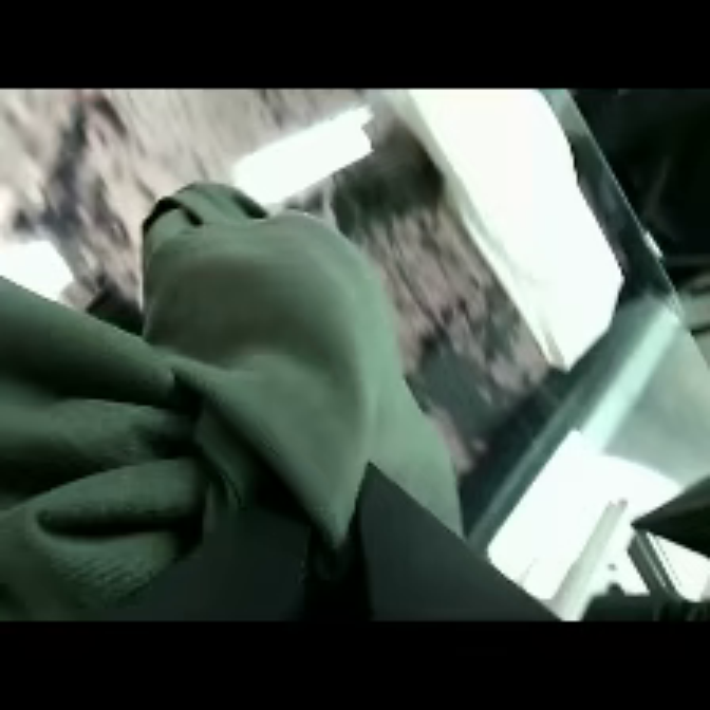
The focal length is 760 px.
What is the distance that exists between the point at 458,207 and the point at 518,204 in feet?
0.225

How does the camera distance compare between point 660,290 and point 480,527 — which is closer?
point 480,527

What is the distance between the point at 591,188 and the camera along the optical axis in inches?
37.79

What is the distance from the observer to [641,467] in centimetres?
88.0

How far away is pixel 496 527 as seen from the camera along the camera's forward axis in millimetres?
690

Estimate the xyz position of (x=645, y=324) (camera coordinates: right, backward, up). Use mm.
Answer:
(403, -976, 54)

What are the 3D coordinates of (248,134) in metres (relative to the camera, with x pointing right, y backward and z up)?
(-0.065, -0.602, 0.184)

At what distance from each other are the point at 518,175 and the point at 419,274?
0.594 ft

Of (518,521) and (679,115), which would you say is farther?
(679,115)

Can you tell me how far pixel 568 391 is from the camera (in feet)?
2.689

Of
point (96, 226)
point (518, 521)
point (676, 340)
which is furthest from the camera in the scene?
point (676, 340)

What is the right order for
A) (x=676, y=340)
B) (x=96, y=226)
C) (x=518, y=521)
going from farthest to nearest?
(x=676, y=340)
(x=518, y=521)
(x=96, y=226)

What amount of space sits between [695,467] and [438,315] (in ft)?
1.598

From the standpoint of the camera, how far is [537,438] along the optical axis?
76.0 cm

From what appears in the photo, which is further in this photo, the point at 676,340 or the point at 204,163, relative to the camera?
the point at 676,340

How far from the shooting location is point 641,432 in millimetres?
899

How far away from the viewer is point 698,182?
139.7 centimetres

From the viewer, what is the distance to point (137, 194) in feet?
1.708

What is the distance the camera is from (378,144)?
70.4 centimetres

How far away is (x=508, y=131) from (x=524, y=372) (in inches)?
9.89

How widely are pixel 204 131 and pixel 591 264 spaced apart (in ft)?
1.516

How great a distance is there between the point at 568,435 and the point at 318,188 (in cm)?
37.6

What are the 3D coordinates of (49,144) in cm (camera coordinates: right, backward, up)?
(-18.0, -48.6, 14.3)
